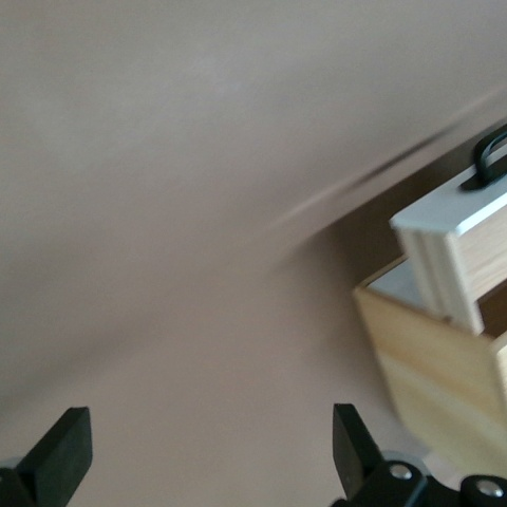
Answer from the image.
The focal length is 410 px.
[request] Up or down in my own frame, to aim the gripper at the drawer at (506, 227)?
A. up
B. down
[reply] A
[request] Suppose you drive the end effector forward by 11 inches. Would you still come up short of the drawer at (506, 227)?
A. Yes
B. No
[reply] B
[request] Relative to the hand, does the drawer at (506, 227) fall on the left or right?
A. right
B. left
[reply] A
